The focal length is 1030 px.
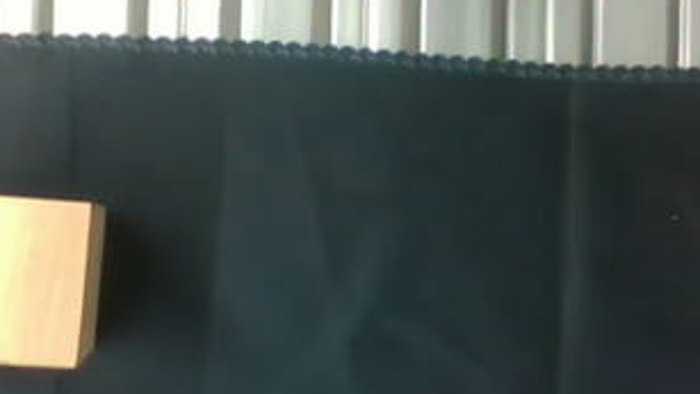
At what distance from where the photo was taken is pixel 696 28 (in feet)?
1.517

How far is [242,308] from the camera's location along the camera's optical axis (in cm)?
43.4

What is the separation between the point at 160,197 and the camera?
43.1 centimetres

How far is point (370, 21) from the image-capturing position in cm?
44.7

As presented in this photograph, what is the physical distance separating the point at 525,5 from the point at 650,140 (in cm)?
8.0

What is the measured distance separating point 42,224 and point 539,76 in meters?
0.219

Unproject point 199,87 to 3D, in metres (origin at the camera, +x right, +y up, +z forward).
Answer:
(-0.064, 0.046, 0.434)

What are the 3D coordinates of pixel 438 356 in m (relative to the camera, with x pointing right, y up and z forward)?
(0.038, -0.068, 0.442)

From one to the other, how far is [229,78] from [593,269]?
178 millimetres

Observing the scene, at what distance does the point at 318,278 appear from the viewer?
438mm

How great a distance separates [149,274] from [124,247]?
1.6cm

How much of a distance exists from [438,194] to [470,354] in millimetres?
70

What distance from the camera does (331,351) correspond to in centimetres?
43.7

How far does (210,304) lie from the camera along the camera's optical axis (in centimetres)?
43.2

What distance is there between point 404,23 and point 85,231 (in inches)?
6.56

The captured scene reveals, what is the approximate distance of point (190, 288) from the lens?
1.414 feet

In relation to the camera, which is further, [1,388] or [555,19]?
[555,19]

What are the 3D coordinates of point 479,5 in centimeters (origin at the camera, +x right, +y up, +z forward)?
(5.7, 8.4, 45.3)

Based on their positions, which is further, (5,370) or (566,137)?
(566,137)

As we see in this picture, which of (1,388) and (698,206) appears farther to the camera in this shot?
(698,206)

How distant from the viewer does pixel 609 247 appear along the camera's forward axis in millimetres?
452
